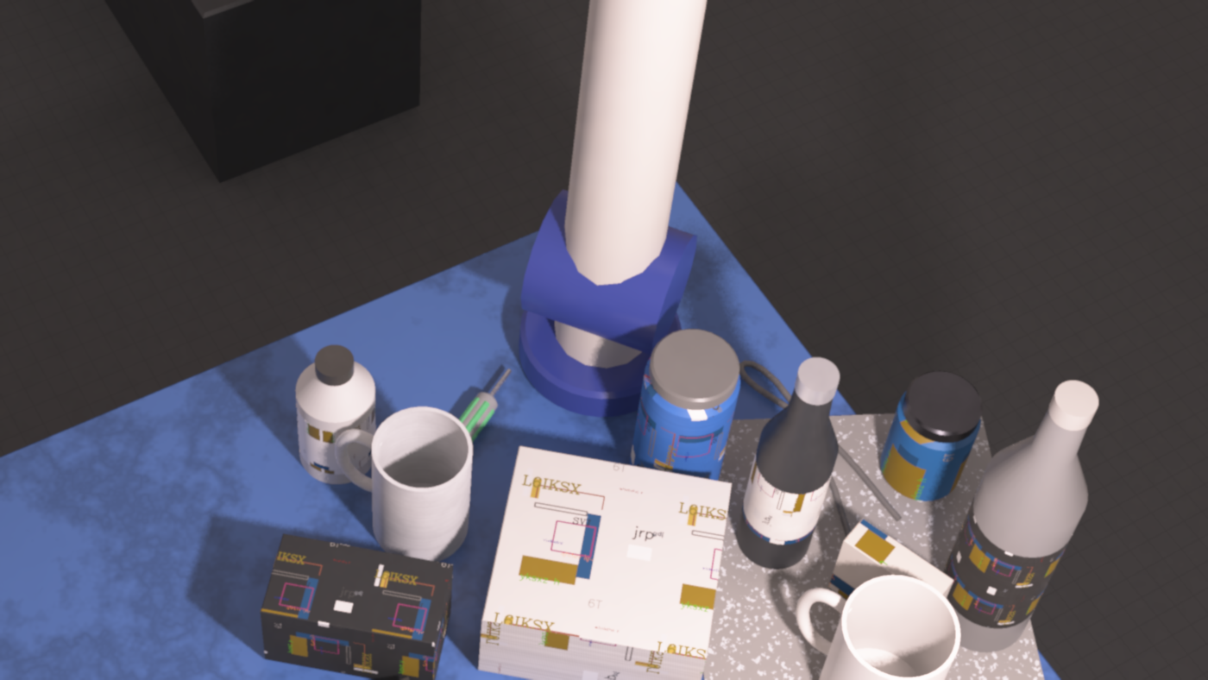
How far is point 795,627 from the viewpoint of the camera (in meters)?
1.70

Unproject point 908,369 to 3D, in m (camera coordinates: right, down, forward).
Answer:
(0.387, 0.038, 2.759)

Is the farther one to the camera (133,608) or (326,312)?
(326,312)

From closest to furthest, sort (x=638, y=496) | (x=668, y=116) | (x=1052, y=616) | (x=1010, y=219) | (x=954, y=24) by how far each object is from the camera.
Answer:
(x=668, y=116) → (x=638, y=496) → (x=1052, y=616) → (x=1010, y=219) → (x=954, y=24)

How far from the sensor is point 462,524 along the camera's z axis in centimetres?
169.5

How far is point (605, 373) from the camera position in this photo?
5.861 feet

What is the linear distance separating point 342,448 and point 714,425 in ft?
0.95

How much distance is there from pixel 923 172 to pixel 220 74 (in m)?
0.95

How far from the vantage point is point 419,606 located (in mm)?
1601

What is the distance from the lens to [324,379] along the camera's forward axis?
1.65m

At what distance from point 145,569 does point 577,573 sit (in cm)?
34.4

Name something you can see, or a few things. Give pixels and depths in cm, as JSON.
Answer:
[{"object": "box", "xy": [355, 610], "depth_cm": 159.5}]

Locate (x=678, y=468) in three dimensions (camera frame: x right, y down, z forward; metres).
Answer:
(0.059, 0.101, 1.706)

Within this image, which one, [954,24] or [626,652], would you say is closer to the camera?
[626,652]

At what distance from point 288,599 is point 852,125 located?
62.45 inches

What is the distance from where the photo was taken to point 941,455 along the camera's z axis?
5.624ft

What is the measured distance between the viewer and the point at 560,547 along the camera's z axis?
1631 millimetres

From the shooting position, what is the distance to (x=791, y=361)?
1852 millimetres
